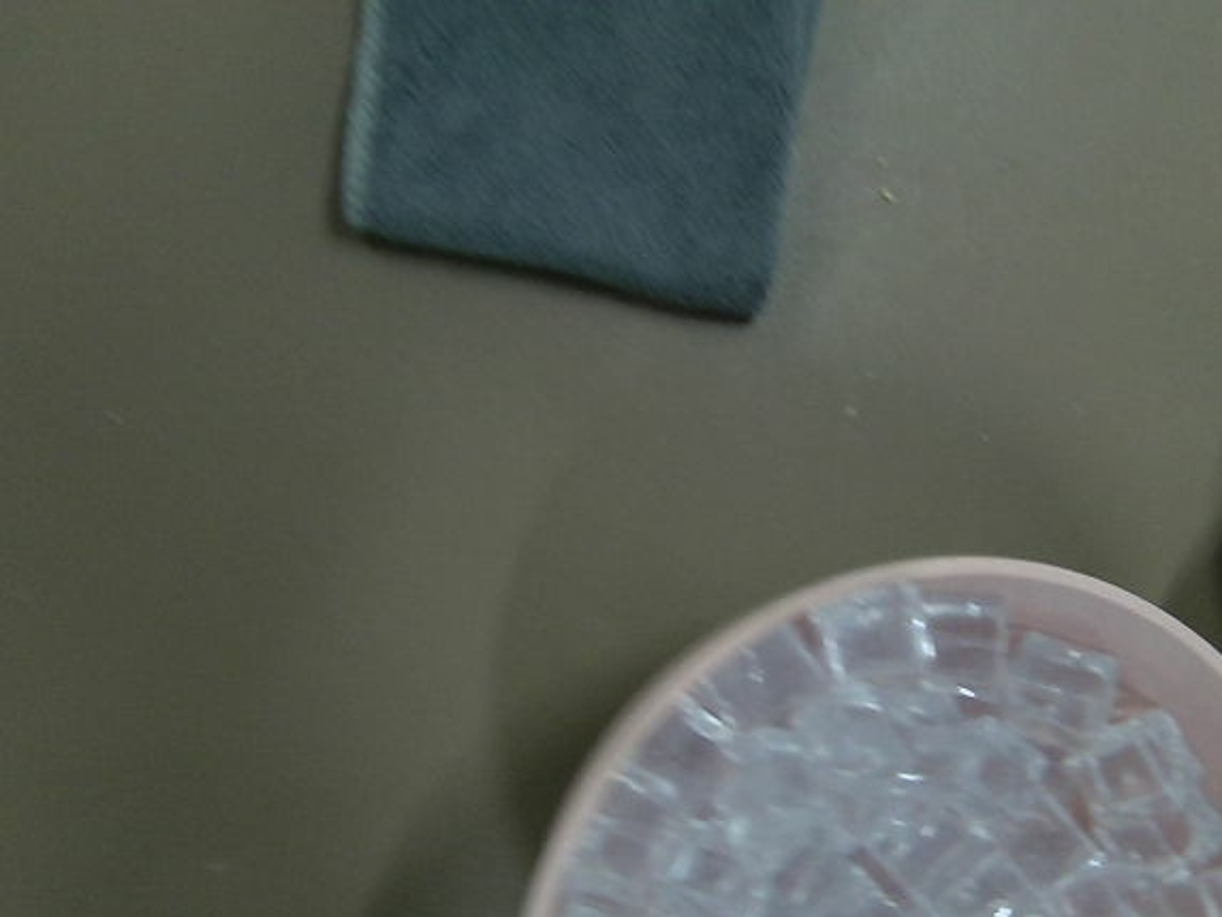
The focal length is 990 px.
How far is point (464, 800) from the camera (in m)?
0.288
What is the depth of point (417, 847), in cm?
28.5
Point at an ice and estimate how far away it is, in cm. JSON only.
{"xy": [1056, 685], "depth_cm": 25.8}
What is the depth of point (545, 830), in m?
0.293
